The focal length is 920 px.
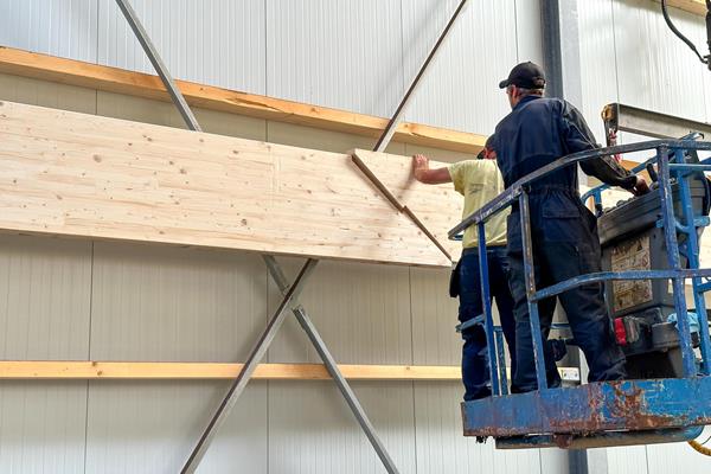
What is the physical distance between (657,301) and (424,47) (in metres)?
5.44

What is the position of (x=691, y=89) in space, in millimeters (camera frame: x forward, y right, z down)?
(13156, 4801, -2108)

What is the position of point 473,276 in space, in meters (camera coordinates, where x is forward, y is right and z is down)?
(7.21, 0.92, 0.31)

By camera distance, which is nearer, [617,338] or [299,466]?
[617,338]

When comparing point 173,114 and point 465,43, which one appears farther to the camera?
point 465,43

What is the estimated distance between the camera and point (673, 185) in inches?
231

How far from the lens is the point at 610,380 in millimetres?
5340

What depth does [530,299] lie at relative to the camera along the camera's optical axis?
18.4ft

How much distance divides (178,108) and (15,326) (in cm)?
242

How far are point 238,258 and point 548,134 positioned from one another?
3.75 metres

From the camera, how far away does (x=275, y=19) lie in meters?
9.44

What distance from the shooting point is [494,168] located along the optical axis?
762 cm

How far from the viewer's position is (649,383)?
496 centimetres

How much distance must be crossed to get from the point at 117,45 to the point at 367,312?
3.61m

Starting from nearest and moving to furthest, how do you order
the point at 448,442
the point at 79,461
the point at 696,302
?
the point at 696,302, the point at 79,461, the point at 448,442

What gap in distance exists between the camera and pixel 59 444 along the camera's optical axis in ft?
24.9

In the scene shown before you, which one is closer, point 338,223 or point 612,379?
point 612,379

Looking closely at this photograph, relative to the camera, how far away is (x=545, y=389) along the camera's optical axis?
17.8 ft

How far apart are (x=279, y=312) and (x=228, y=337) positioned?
1.74 feet

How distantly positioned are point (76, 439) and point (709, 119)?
9864 mm

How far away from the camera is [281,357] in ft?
29.3

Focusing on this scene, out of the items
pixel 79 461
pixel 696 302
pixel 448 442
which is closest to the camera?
pixel 696 302

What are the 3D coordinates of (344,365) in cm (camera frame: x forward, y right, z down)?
(899, -11, 126)
